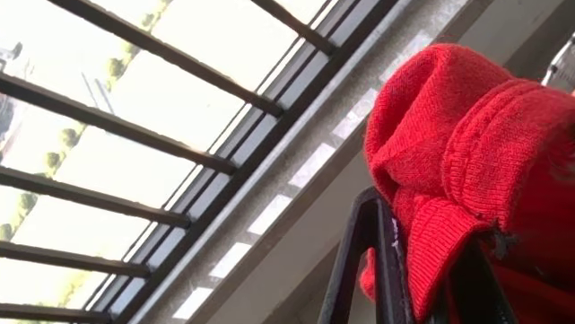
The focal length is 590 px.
Question: Need depth of the spot at (257,57) from the camera. (Unit: mm) No need to be exact.
Answer: About 909 millimeters

Question: Need depth of the spot at (107,311) from the camera. (Unit: mm) No need to be exact.
Answer: About 1106 millimeters

Question: Need depth of the spot at (277,52) from the camera. (Unit: mm) No need to be exact.
Answer: About 922 millimeters

